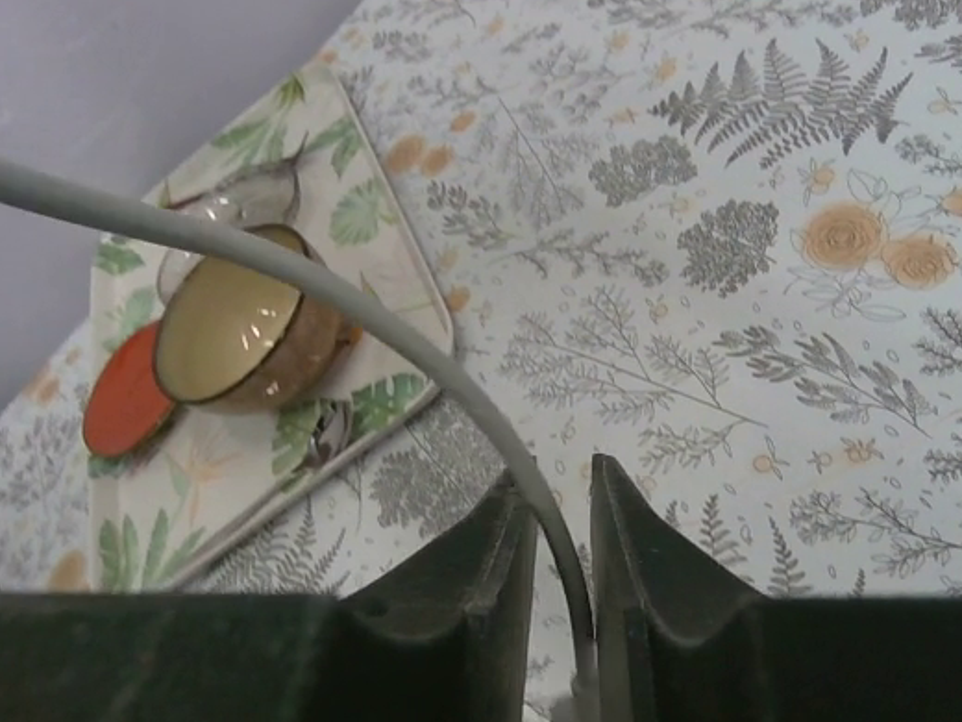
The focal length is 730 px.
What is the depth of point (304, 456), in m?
0.463
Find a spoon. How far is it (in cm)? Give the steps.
Position in the image: (333, 428)
Opposite edges: (210, 565), (350, 407)
Span in the image = √((350 − 210)² + (565 − 407)²) = 211 px
True span ≈ 13.7 cm
Depth = focal length × true span ÷ span in the image = 730 × 13.7 ÷ 211 = 47.4 cm
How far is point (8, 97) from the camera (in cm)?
62.3
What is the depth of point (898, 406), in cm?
32.1
